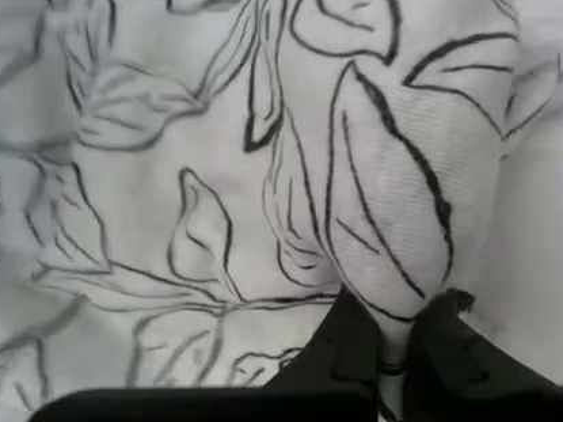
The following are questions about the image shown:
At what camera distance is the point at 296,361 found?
0.064 metres

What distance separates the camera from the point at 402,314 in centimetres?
8.0

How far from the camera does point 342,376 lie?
0.059 meters

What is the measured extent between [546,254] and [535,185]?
0.079 feet

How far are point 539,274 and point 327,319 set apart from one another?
0.101 metres

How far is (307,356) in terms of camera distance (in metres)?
0.065

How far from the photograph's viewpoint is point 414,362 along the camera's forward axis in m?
0.073

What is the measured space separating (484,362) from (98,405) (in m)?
0.051

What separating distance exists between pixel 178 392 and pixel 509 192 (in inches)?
5.46

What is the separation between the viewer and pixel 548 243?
0.454 ft

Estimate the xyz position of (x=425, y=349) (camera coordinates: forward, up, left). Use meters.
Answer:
(0.067, -0.022, -0.023)

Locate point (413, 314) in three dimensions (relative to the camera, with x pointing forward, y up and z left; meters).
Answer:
(0.079, -0.019, -0.025)

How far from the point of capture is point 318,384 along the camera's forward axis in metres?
0.057

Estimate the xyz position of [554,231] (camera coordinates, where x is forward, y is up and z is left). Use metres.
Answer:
(0.138, -0.007, -0.092)

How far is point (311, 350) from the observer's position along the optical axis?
0.067 meters

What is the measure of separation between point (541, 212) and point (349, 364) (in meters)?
0.112

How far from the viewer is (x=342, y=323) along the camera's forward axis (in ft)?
0.249

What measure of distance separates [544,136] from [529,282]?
0.050m
